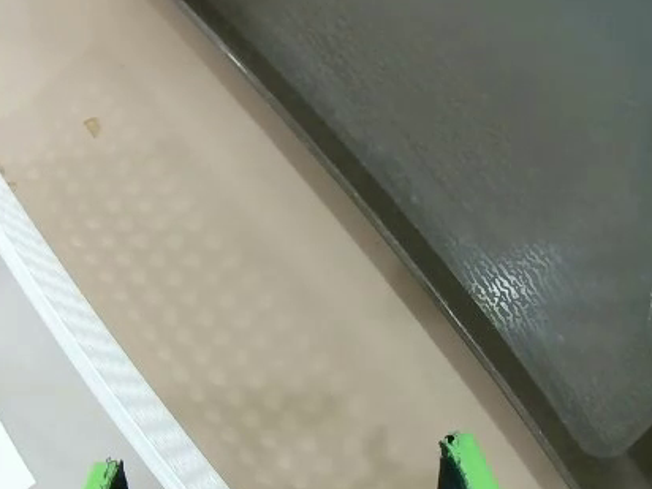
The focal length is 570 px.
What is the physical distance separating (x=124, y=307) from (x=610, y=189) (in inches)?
9.21

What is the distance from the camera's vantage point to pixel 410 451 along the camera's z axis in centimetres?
23.2

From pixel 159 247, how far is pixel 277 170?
65 millimetres

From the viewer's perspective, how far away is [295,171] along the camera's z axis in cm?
26.0

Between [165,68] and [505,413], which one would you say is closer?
[505,413]

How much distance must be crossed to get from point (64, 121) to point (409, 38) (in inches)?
7.05

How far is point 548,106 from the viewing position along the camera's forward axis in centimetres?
25.9

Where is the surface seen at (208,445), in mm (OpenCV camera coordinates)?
(-50, 87, 235)

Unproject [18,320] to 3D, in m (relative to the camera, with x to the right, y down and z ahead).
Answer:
(-0.149, 0.035, 0.249)

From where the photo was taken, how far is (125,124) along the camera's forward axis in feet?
0.88

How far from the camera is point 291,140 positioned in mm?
263

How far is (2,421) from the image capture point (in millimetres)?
238

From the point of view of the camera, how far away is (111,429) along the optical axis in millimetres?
237

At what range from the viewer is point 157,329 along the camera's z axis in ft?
0.81

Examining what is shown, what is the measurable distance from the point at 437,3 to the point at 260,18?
0.294 feet

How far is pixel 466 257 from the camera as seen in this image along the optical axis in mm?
245

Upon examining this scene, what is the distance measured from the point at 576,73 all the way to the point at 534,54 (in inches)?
0.93

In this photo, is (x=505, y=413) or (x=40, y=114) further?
(x=40, y=114)

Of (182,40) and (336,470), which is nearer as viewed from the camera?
(336,470)

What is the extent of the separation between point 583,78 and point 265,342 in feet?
0.66

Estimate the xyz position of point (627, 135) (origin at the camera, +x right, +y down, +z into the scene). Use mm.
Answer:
(150, -56, 255)
